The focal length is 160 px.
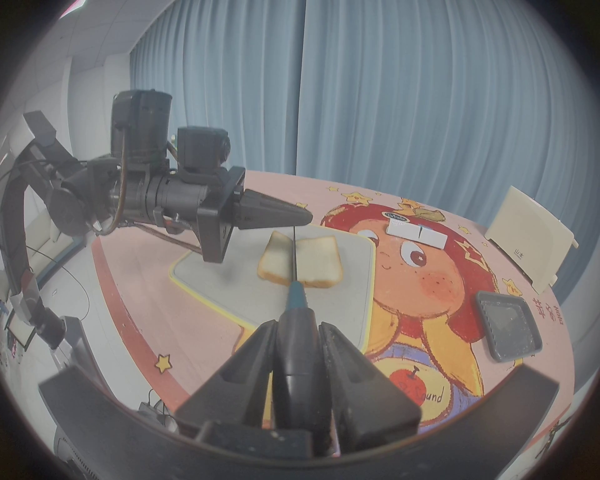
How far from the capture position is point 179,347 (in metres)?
0.115

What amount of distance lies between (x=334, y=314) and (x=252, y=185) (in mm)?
423

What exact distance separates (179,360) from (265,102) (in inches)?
47.81

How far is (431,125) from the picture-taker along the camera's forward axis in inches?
21.85

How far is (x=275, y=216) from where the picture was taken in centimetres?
15.2

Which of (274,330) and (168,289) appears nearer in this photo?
(274,330)

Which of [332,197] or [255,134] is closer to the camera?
[332,197]

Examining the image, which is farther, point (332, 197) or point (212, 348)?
point (332, 197)

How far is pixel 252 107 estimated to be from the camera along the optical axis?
880 mm

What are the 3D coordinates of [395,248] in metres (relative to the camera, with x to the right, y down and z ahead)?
(0.160, 0.014, 0.247)

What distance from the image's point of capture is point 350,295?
174 millimetres

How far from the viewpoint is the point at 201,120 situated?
106.8cm

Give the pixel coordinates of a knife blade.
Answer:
[294,252]

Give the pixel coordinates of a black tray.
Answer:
[507,325]

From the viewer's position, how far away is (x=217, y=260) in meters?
0.123

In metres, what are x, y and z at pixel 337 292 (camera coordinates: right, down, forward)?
(0.042, 0.060, 0.177)

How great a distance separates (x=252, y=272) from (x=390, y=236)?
0.242 metres

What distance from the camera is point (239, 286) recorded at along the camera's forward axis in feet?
0.584

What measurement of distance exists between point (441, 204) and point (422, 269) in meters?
0.880
